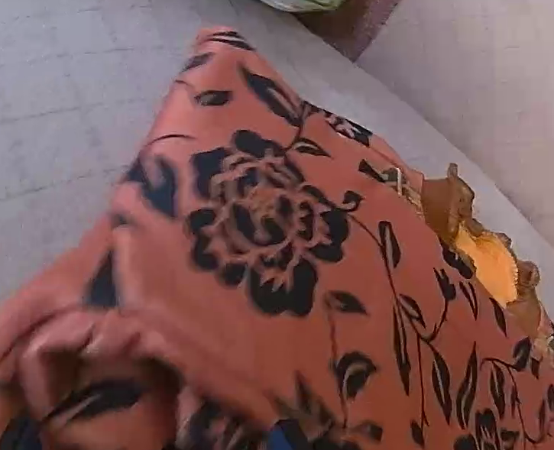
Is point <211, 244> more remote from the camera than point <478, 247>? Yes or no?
No.
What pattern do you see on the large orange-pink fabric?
Black flowers, stems and leaves.
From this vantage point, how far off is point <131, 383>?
Estimated at 11.0 centimeters.
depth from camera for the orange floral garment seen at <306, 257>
Roughly 16.6 centimeters.
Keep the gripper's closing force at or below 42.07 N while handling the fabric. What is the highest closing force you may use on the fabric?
The highest closing force I may use is 42.07 N.
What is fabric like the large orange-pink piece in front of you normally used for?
Making clothes or soft furnishings.
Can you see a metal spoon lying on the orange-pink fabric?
No, there isn't one.
